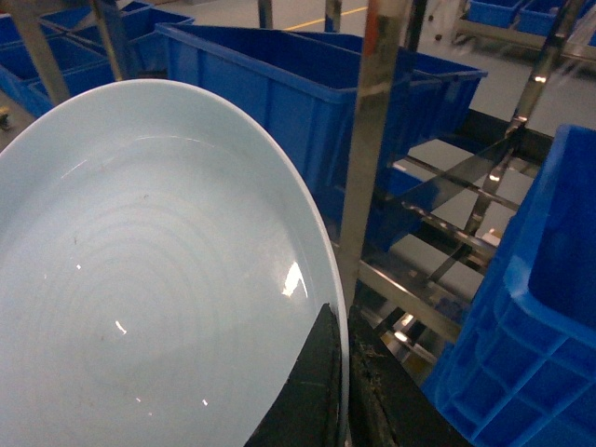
distance from camera to the blue tray at <251, 98>: 62.0 cm.
lens-to-spot at <178, 434> distance: 11.0 cm.
distance camera to the spot at <177, 191>: 13.1 cm.
camera proximity the spot at <369, 117> vs the spot at <16, 289>: The spot at <16, 289>.
the spot at <164, 248> distance from viewpoint: 12.9 cm.
the spot at <427, 312> camera depth: 46.7 cm.
